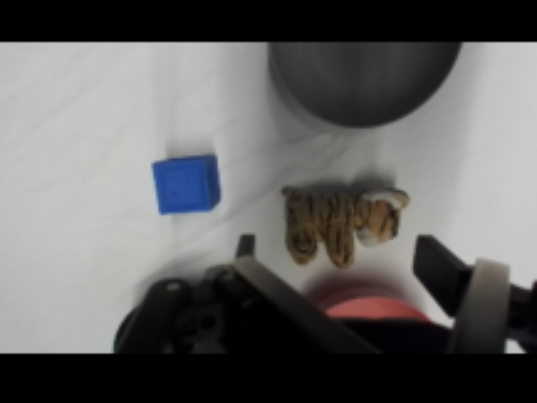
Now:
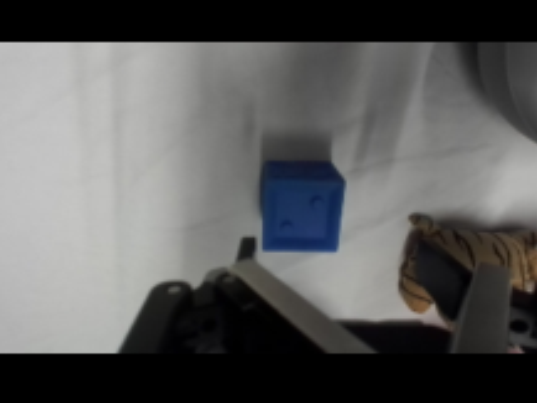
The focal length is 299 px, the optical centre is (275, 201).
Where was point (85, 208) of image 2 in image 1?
[52, 205]
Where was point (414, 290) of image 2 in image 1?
[293, 246]
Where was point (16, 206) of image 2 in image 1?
[6, 208]
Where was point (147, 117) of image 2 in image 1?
[88, 138]
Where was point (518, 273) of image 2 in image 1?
[343, 214]
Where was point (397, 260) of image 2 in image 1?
[281, 225]
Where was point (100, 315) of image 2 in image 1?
[67, 290]
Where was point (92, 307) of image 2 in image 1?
[61, 284]
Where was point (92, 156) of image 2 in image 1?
[55, 168]
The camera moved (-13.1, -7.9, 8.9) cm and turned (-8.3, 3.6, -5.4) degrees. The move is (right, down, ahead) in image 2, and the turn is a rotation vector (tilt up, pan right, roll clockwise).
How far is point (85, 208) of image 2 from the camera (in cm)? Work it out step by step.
In image 1: (52, 205)
Lens distortion: small
With the camera's turn undone = (52, 205) rotated by (8.3, -3.6, 5.4) degrees = (21, 137)
Shift in y = 137 - 208 = -71 px
Pixels from centre = 137 - 201 = -64 px
Depth = (focal length * move down - pixels from centre * move ahead) / shift = (299 * (-7.9) - (-64) * 8.9) / (-71) = (-2362.1 - (-569.6)) / (-71) = -1792.5 / (-71) = 25.2 cm
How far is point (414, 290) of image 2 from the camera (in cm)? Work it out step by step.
In image 1: (293, 246)
Lens distortion: small
With the camera's turn undone = (293, 246) rotated by (8.3, -3.6, 5.4) degrees = (272, 203)
Shift in x = 272 - 414 = -142 px
Pixels from centre = 272 - 275 = -3 px
Depth = (focal length * move right - pixels from centre * move ahead) / shift = (299 * (-13.1) - (-3) * 8.9) / (-142) = (-3916.9 - (-26.7)) / (-142) = -3890.2 / (-142) = 27.4 cm
